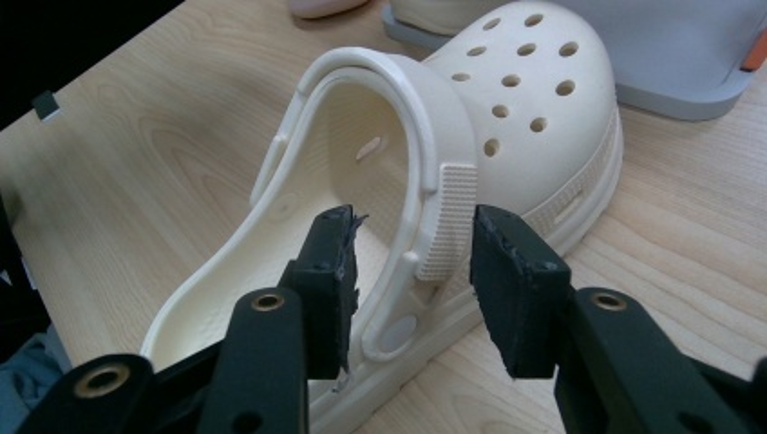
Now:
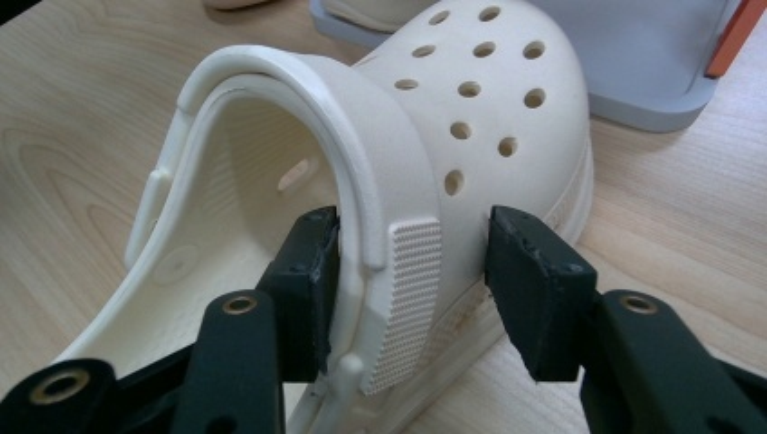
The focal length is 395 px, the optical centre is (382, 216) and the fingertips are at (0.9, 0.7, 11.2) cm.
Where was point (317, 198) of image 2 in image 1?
[384, 168]
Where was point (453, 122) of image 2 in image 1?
[495, 105]
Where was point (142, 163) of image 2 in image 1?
[243, 143]
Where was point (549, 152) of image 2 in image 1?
[573, 129]
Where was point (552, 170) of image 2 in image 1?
[576, 144]
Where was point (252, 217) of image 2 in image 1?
[336, 178]
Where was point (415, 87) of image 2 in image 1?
[467, 79]
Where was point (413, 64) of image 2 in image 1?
[467, 61]
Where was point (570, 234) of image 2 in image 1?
[595, 203]
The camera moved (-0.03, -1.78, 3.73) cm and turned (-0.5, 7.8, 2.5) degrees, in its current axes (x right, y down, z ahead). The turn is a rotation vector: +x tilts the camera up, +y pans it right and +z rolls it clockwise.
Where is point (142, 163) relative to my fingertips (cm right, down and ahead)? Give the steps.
In image 1: (243, 143)
Lens distortion: small, but the point shifts too little to triangulate reliably
Depth by eye ≈ 22.8 cm
Right of the camera ≈ -14.0 cm
Down from the camera ≈ -3.1 cm
Offset = (right, down, depth) - fingertips = (-14.0, -3.1, 22.8) - (0.9, 0.7, 11.2) = (-14.9, -3.8, 11.6) cm
Would the fingertips close on that exact spot? no
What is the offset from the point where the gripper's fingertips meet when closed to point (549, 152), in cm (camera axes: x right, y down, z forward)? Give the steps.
In image 1: (573, 129)
Lens distortion: small
Corrected for the turn = (573, 129) rotated by (0.5, -7.8, -2.5) degrees = (507, 123)
Disparity in x = 507 - 549 = -42 px
Pixels from centre = 507 - 382 = 125 px
Depth = (focal length * move right - pixels from centre * move ahead) / disparity = (395 * (-0.03) - 125 * 3.73) / (-42) = (-11.85 - 466.25) / (-42) = -478.1 / (-42) = 11.4 cm
Right of the camera = (x - centre x) * depth / focal length = (549 - 382) * 11.4 / 395 = 4.8 cm
Down from the camera = (y - centre y) * depth / focal length = (152 - 216) * 11.4 / 395 = -1.8 cm
Offset = (right, down, depth) - fingertips = (4.8, -1.8, 11.4) - (0.9, 0.7, 11.2) = (3.9, -2.5, 0.2) cm
Would the fingertips close on that exact spot? no
